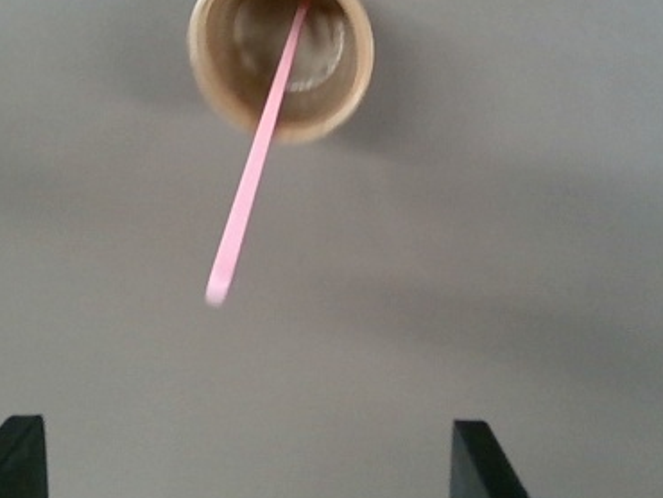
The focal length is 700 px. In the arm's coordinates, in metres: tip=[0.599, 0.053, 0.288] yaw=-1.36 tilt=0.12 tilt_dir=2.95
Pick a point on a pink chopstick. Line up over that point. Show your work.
Pink chopstick: at (223, 278)
Spot straight below the gripper: (301, 174)
Error right in the image ~ -0.022 m
Error up in the image ~ 0.004 m
Image right, in the arm's axes = (cos(yaw), sin(yaw)) = (cos(-1.36), sin(-1.36)) = (0.209, -0.978)
Image up, in the arm's axes = (-sin(yaw), cos(yaw)) = (0.978, 0.209)
Move = error right * image right + error up * image up = -0.022 * (0.209, -0.978) + 0.004 * (0.978, 0.209) = (-0.001, 0.022) m
Goal = tip + move = (0.599, 0.053) + (-0.001, 0.022) = (0.598, 0.075) m
Distance to move = sqrt((-0.001)**2 + 0.022**2) = 0.022 m
Lined up already (within 0.02 m)? 0.022 >= 0.02, so no
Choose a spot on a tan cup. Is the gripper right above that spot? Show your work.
Tan cup: at (323, 63)
Spot straight below the gripper: (301, 174)
Error right in the image ~ 0.014 m
Error up in the image ~ 0.072 m
Image right, in the arm's axes = (cos(yaw), sin(yaw)) = (cos(-1.36), sin(-1.36)) = (0.209, -0.978)
Image up, in the arm's axes = (-sin(yaw), cos(yaw)) = (0.978, 0.209)
Move = error right * image right + error up * image up = 0.014 * (0.209, -0.978) + 0.072 * (0.978, 0.209) = (0.073, 0.001) m
Goal = tip + move = (0.599, 0.053) + (0.073, 0.001) = (0.672, 0.054) m
Distance to move = sqrt(0.073**2 + 0.001**2) = 0.073 m
Lined up (within 0.02 m)? 0.073 >= 0.02, so no
